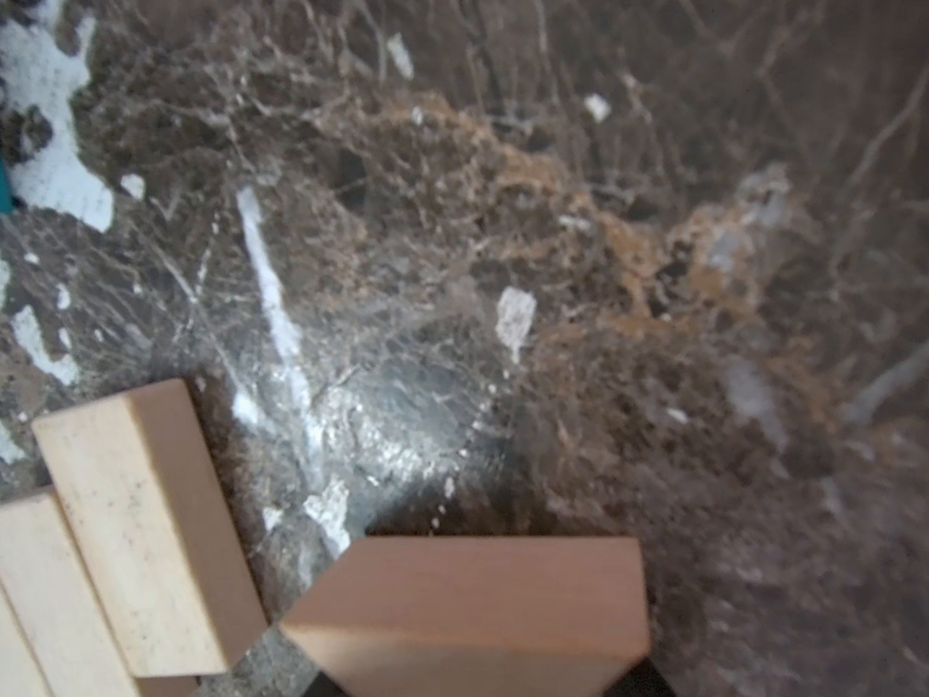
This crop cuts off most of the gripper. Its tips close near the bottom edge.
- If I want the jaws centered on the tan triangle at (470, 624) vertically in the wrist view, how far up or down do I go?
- 2.7 cm up.
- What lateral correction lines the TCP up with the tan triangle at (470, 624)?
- 0.2 cm to the left.
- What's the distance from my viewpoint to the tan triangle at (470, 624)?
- 7.2 cm.
